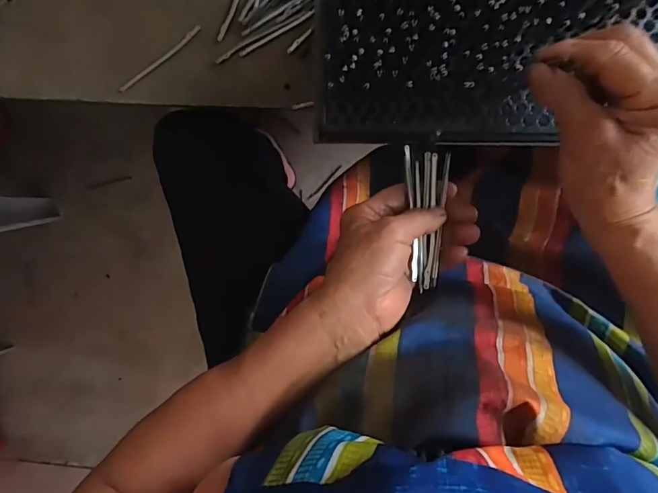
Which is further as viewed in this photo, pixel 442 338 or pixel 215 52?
pixel 215 52

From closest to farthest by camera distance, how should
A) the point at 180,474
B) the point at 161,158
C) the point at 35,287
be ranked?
the point at 180,474 < the point at 161,158 < the point at 35,287

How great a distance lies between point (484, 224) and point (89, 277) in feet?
3.03

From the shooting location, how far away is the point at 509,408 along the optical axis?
0.24 meters

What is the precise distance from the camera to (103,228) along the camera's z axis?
1038mm

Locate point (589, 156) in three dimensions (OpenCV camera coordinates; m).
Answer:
(0.155, -0.054, 0.262)

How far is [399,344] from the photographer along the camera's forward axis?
29.8 cm

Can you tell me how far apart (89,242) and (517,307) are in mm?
985

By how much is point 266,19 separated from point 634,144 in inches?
13.72

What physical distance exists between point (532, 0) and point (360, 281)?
233mm

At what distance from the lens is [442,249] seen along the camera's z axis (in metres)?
0.34

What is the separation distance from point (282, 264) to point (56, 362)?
870 millimetres

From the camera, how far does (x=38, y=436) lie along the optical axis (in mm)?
1027

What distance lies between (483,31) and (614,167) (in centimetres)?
13.5

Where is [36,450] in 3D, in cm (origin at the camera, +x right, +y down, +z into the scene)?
(-68.5, 47.8, 102.8)

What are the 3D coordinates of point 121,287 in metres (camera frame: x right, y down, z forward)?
(-0.497, 0.097, 1.050)

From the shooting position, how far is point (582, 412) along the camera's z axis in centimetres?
25.9

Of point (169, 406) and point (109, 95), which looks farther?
point (109, 95)

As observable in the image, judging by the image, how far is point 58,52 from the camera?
0.46m

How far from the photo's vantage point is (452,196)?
1.144 ft

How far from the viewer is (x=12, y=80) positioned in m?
0.46

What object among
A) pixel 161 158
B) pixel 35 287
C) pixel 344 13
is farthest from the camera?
pixel 35 287

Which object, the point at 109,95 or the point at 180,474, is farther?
the point at 109,95
